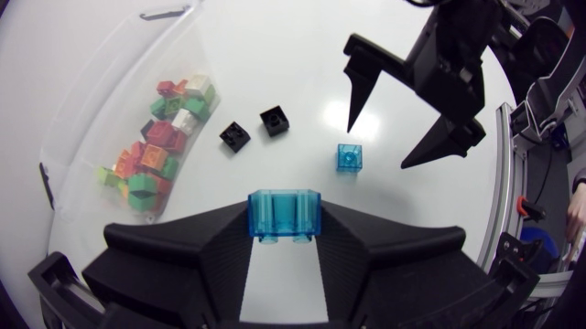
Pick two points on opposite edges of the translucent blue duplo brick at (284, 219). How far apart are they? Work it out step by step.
True span ≈ 2.2 cm
Edges: (284, 189), (284, 237)
Span in the image = 237 − 189 = 48 px
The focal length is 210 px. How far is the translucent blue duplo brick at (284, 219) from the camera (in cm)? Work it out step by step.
Depth = focal length × true span ÷ span in the image = 210 × 2.2 ÷ 48 = 9.6 cm
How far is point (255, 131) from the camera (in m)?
0.31
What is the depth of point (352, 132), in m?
0.29
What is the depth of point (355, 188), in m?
0.26
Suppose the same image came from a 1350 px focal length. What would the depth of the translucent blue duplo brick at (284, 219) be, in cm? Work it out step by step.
Depth = focal length × true span ÷ span in the image = 1350 × 2.2 ÷ 48 = 61.9 cm
